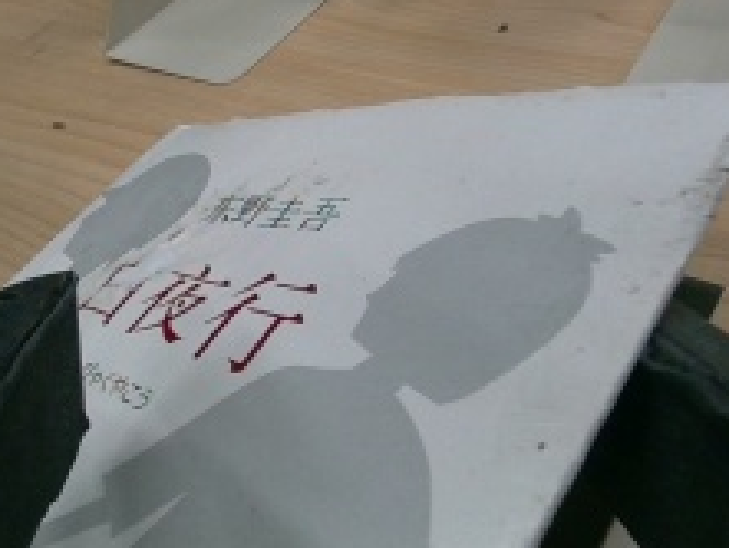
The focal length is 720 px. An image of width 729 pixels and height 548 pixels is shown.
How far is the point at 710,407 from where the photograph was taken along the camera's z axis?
0.237 feet

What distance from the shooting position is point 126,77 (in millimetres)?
312

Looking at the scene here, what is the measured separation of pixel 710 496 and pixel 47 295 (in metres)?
0.07

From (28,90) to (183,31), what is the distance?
0.08 metres

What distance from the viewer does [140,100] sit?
0.967 ft

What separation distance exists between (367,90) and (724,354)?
0.648ft

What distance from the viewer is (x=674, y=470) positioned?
0.08 m

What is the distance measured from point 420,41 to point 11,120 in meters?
0.19

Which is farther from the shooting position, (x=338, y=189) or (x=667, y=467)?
(x=338, y=189)

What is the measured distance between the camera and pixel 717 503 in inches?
2.86

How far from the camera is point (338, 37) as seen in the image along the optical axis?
289mm

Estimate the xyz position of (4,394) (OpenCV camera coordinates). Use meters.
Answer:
(-0.035, 0.012, 0.066)

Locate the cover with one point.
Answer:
[420,371]

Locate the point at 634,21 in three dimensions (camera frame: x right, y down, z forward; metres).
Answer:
(0.087, -0.083, 0.248)

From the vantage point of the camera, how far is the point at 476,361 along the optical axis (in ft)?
0.28

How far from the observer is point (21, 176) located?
0.28 m
